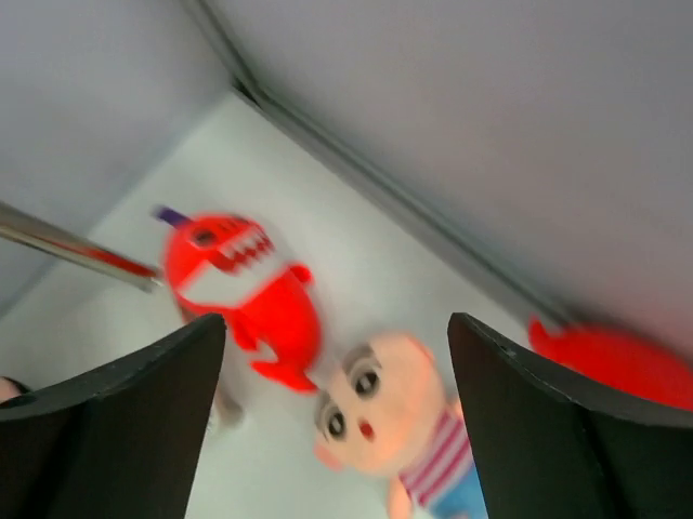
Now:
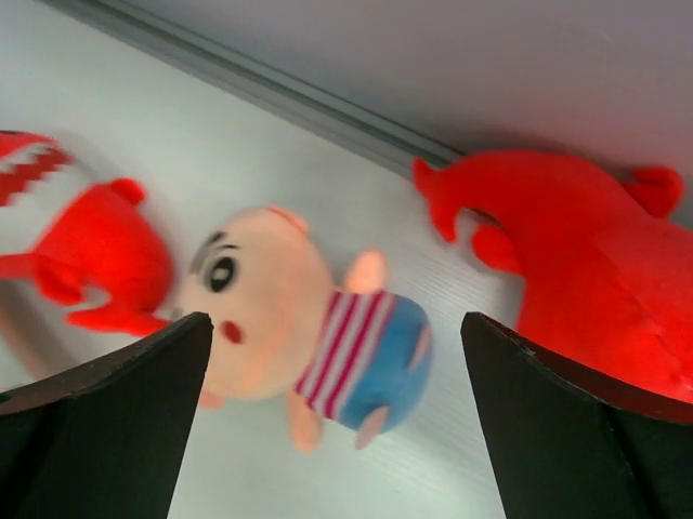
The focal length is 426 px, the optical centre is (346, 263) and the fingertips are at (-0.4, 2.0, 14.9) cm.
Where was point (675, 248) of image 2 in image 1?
out of view
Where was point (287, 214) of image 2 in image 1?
[421, 345]
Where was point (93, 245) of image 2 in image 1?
[276, 314]
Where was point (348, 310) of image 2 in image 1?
[453, 431]
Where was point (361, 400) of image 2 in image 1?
[449, 504]
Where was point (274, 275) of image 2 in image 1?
[404, 396]
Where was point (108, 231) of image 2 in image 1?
[289, 306]
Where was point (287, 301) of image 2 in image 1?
[409, 418]
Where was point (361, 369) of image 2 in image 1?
[454, 481]
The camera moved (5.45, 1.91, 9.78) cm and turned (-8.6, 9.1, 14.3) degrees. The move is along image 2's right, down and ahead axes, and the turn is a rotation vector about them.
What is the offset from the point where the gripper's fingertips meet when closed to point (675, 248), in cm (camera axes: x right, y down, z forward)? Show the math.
Match in image 1: out of view, so can't triangulate
Estimated depth ≈ 19.1 cm
Right of the camera ≈ 15.0 cm
Down from the camera ≈ -0.7 cm
Offset = (right, down, depth) − fingertips = (15.0, -0.7, 19.1) − (-0.4, 2.0, 14.9) = (15.4, -2.7, 4.2) cm
Between the fingers? no
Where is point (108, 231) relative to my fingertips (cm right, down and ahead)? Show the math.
Match in image 1: (289, 306)
Lens distortion: small
With the camera's turn undone = (289, 306) rotated by (8.6, -9.1, -14.3) degrees = (224, 264)
Disparity in x = 224 − 108 = 116 px
Pixels from centre = 224 − 346 = -122 px
Depth = (focal length × move right − pixels from centre × move ahead) ÷ disparity = (426 × 5.45 − (-122) × 9.78) ÷ 116 = (2321.7 − (-1193.16)) ÷ 116 = 3514.86 ÷ 116 = 30.3 cm
Right of the camera ≈ -17.1 cm
Down from the camera ≈ -2.3 cm
Offset = (right, down, depth) − fingertips = (-17.1, -2.3, 30.3) − (-0.4, 2.0, 14.9) = (-16.7, -4.3, 15.4) cm
Between the fingers? no
